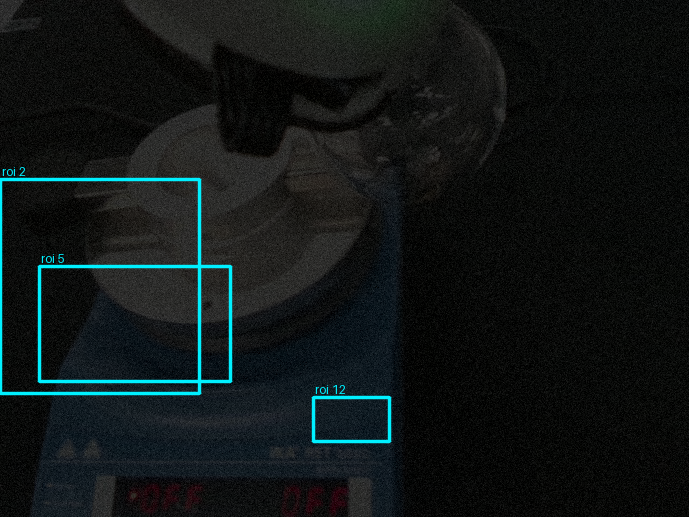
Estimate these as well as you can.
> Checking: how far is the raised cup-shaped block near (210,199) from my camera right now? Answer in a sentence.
It's roughly 28.5 centimeters from the lens.
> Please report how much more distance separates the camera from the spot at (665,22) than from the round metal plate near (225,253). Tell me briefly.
by 20.9 centimeters
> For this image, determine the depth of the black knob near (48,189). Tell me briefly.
About 31.0 centimeters.
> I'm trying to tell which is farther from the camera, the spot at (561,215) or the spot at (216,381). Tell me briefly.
The spot at (561,215), I'd say.
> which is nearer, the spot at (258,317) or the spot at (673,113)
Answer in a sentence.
The spot at (258,317) is nearer.
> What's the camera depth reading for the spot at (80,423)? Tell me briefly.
Around 29.5 centimeters.
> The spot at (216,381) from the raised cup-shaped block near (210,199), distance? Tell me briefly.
Somewhere around 8.1 centimeters.
